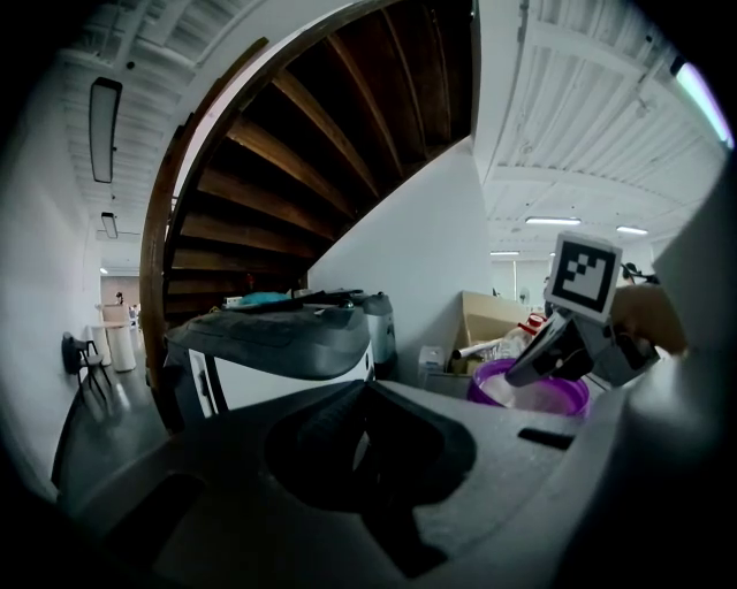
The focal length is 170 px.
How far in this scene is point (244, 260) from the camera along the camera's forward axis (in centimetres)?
118.0

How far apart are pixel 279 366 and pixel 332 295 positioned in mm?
222

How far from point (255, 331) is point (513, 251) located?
21.331ft

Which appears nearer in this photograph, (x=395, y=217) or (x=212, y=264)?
(x=212, y=264)

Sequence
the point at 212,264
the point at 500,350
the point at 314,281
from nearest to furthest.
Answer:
the point at 500,350, the point at 212,264, the point at 314,281

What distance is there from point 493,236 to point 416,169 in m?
3.875

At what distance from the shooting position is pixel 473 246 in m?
1.243

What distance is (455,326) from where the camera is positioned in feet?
4.338

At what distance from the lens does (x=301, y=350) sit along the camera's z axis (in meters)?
0.312

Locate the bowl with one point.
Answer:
[545, 399]

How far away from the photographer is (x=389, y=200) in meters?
1.387

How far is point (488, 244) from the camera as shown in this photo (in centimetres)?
120.9

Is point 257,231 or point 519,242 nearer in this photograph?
point 257,231

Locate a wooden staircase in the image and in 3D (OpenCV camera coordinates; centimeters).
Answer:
[346, 138], at (-11.2, -92.2, 81.2)

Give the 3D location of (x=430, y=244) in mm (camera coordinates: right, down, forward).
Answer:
(531, -414, 1338)

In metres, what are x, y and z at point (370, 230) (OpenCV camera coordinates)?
(0.045, -0.568, 1.472)

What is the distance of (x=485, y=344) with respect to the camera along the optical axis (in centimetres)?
71.6

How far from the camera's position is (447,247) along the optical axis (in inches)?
51.27

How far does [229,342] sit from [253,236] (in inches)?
39.66
